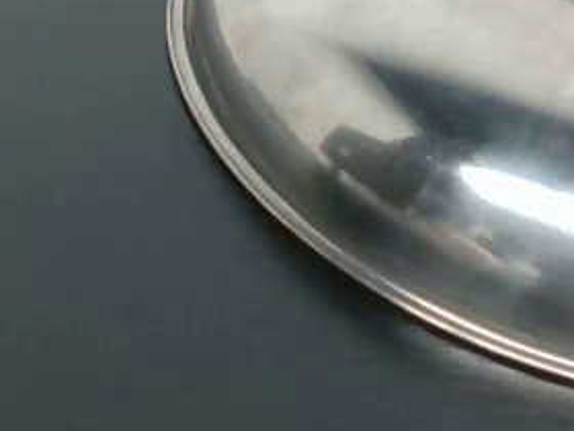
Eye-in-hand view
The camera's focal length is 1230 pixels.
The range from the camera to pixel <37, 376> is 9 in.
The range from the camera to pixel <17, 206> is 10 in.
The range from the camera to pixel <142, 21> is 12 in.
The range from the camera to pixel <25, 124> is 11 in.
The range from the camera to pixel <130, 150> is 11 in.
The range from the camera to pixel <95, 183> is 10 in.
